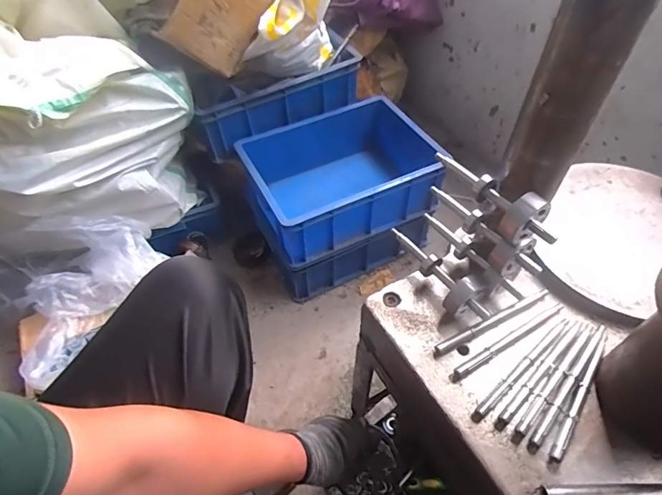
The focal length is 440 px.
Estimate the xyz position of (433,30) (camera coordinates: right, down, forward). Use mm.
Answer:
(297, -628, 1278)

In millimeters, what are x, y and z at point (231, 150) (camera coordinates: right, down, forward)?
(-225, -219, 998)

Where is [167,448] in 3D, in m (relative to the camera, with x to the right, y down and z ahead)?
(-0.150, 0.185, 0.406)

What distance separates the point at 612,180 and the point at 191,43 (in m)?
0.74

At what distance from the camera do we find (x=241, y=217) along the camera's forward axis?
116.8 cm

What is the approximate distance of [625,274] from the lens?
0.55 m

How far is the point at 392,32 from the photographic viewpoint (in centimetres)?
128.6

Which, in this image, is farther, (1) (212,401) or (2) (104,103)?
(2) (104,103)

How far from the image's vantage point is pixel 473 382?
0.49 m

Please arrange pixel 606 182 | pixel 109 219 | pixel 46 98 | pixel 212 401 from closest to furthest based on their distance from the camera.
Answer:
pixel 212 401 → pixel 606 182 → pixel 46 98 → pixel 109 219

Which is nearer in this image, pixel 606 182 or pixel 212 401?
pixel 212 401

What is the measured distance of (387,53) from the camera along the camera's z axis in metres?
1.30

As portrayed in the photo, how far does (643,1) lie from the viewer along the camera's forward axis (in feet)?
1.02

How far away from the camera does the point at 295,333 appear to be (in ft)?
3.32

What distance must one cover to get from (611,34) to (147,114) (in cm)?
77.6

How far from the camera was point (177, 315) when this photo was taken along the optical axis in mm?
488

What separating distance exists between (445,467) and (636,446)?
1.393 ft

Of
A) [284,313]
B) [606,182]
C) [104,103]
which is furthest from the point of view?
[284,313]

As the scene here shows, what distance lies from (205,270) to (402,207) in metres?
0.56

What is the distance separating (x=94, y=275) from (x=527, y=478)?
85.3 cm

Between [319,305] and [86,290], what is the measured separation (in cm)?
50.1

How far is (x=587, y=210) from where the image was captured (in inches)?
24.09

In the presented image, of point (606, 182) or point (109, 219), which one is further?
point (109, 219)
